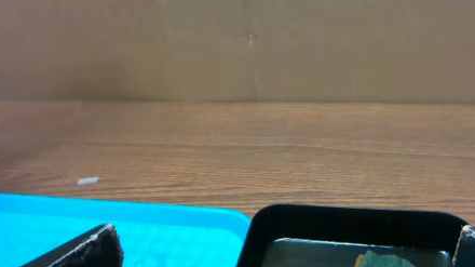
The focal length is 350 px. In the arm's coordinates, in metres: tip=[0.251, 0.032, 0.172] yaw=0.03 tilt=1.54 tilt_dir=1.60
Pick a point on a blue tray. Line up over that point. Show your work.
Blue tray: pixel (161, 237)
Going straight down, the gripper lands: below the picture
Error right in the picture ≈ -0.140 m
Error up in the picture ≈ 0.192 m
Picture right, in the arm's axes = (cos(yaw), sin(yaw)) = (cos(0.03), sin(0.03)) = (1.000, 0.030)
Picture up, in the arm's axes = (-sin(yaw), cos(yaw)) = (-0.030, 1.000)
Move = error right × picture right + error up × picture up = -0.140 × (1.000, 0.030) + 0.192 × (-0.030, 1.000) = (-0.146, 0.188) m
Goal = tip + move = (0.251, 0.032) + (-0.146, 0.188) = (0.105, 0.220) m
Distance to move = √((-0.146)² + 0.188²) = 0.238 m
Lined up to begin with (within 0.02 m)? 0.238 ≥ 0.02, so no
